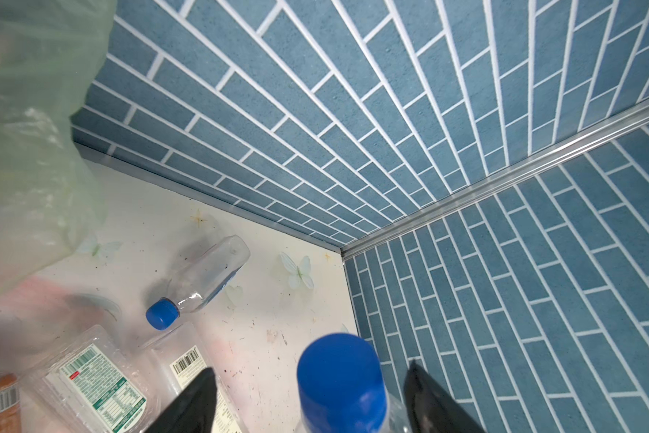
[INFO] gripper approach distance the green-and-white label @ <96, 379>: 8 cm.
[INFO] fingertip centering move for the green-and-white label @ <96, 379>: Left 19 cm; down 11 cm.
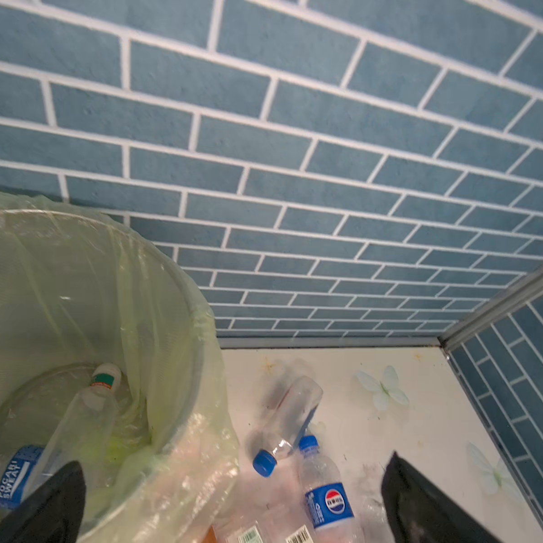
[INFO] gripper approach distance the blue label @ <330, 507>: 19 cm.
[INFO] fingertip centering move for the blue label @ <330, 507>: Right 14 cm; down 34 cm.
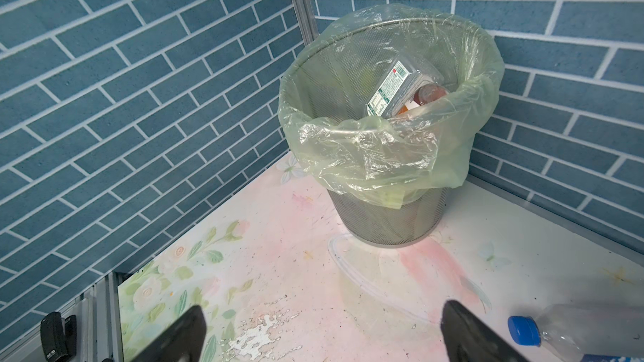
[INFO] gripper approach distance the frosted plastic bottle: 10 cm.
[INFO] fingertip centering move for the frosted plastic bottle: Right 31 cm; down 18 cm.
